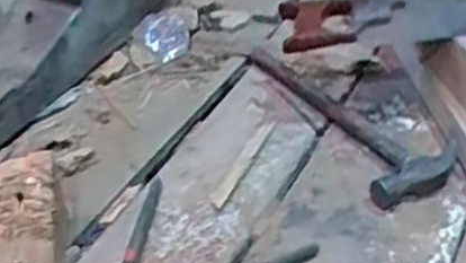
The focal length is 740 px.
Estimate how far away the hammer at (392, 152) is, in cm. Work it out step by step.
Edge pixels: (248, 59), (455, 159)
Physical size across the line of sight ≈ 26.2 cm
Size in the image = √((455 − 248)² + (159 − 59)²) = 230 px
Depth = focal length × physical size ÷ size in the image = 740 × 26.2 ÷ 230 = 84.3 cm
